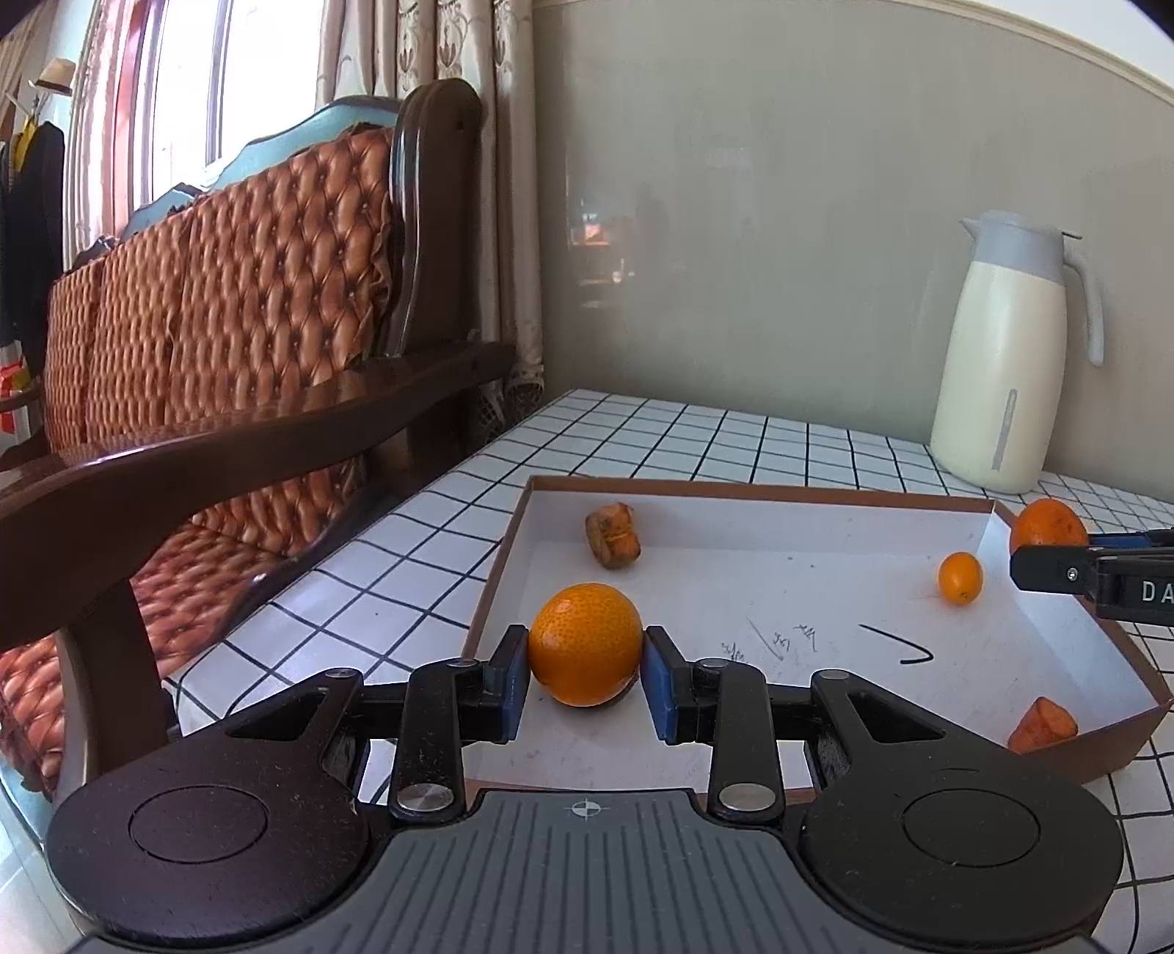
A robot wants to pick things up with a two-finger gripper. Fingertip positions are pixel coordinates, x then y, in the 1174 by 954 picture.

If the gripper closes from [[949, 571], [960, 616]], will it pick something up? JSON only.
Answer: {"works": true}

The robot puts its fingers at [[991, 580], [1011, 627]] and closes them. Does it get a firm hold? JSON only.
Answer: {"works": false, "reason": "misses"}

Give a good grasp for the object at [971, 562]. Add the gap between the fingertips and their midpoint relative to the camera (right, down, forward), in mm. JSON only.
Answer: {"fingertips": [[917, 586], [993, 597]], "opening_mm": 58, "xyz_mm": [228, 52, 282]}

